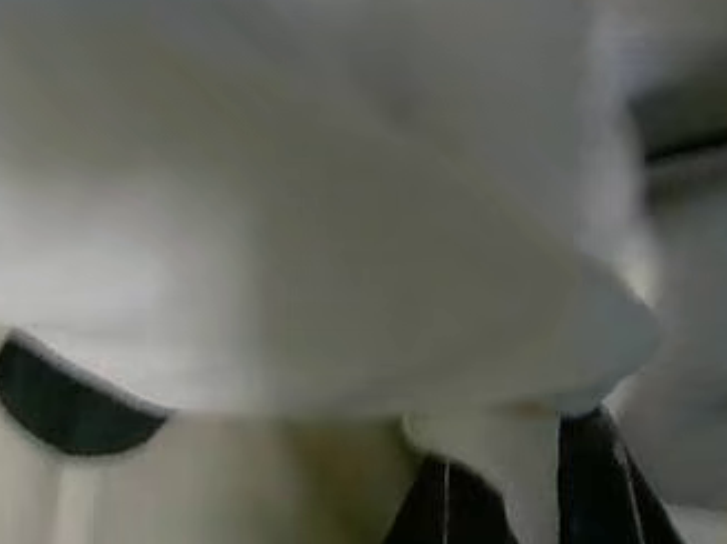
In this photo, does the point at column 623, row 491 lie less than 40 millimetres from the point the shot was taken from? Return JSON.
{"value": false}

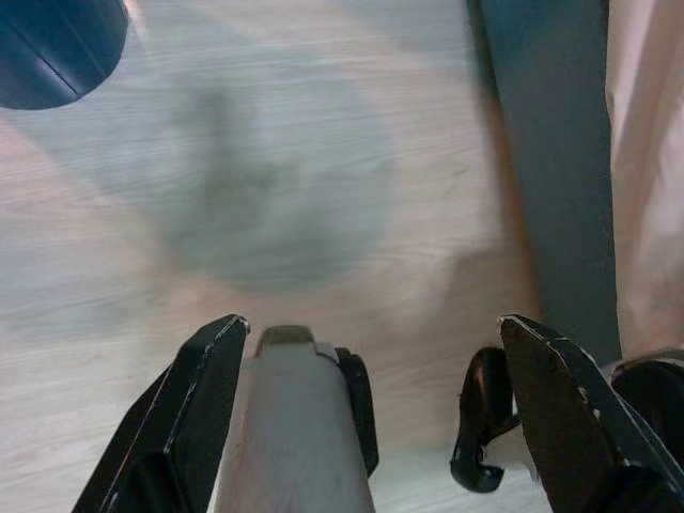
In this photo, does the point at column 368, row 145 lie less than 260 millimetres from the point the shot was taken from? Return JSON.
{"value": false}

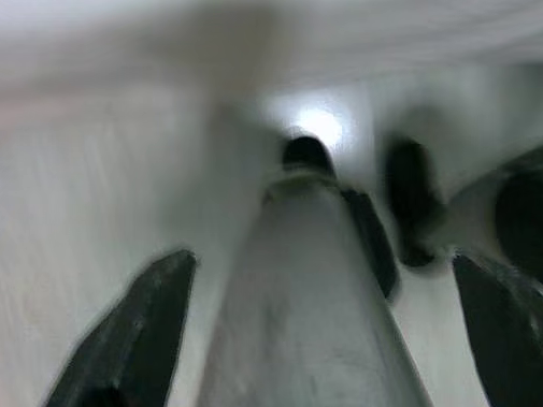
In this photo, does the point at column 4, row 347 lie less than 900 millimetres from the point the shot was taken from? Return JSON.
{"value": true}

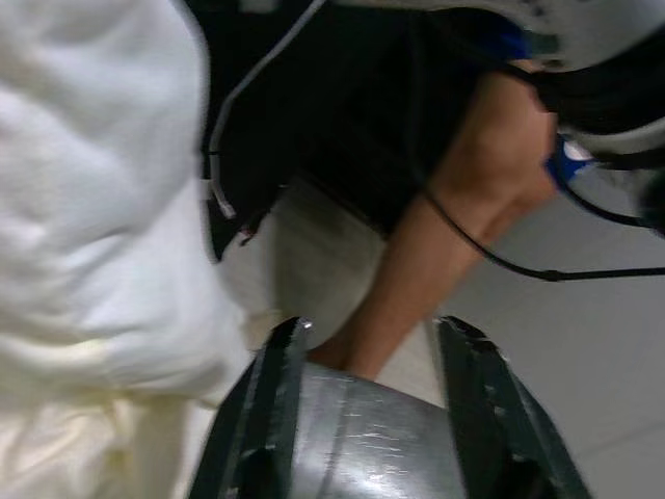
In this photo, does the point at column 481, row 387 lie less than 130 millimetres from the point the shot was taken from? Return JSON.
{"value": true}

